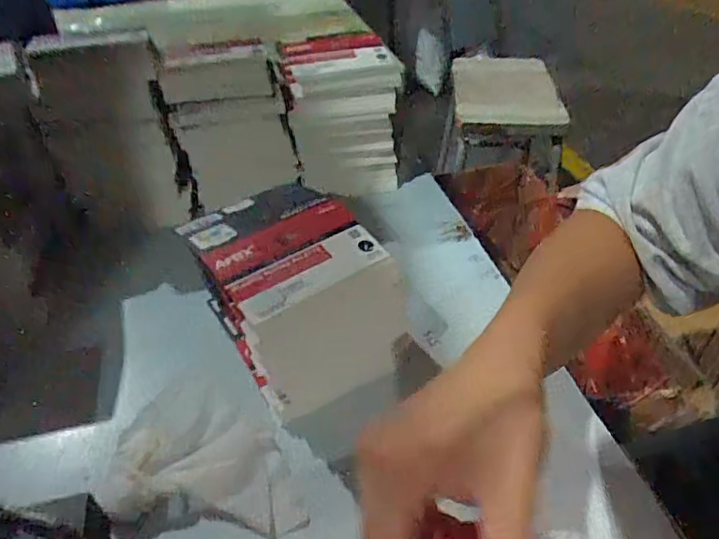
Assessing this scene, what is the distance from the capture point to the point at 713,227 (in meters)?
0.28

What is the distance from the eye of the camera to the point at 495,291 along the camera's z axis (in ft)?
1.49

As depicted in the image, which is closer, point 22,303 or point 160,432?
point 160,432

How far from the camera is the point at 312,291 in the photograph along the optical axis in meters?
0.32

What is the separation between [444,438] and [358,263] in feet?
0.53

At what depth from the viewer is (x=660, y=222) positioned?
0.986 feet

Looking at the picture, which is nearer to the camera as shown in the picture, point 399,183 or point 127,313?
point 127,313

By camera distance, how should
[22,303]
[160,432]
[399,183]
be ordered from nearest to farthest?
[160,432], [22,303], [399,183]

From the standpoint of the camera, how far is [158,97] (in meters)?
0.51

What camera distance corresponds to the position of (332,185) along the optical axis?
57.4 cm

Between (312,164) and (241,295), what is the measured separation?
10.93 inches

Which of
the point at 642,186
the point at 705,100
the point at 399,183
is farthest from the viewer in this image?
the point at 399,183

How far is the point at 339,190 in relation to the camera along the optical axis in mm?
579

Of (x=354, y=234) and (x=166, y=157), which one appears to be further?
(x=166, y=157)

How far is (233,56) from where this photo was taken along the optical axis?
0.50m

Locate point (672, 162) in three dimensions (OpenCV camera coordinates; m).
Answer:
(0.172, -0.059, 0.286)

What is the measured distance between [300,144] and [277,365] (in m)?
0.28

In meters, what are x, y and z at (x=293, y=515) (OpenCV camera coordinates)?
(-0.039, 0.145, 0.308)

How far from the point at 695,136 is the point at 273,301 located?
0.803 feet

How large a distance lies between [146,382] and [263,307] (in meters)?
0.14

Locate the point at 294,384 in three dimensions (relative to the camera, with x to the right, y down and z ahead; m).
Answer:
(-0.043, 0.077, 0.351)

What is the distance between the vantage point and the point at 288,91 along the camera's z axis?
1.704 feet

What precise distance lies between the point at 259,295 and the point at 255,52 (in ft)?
1.00
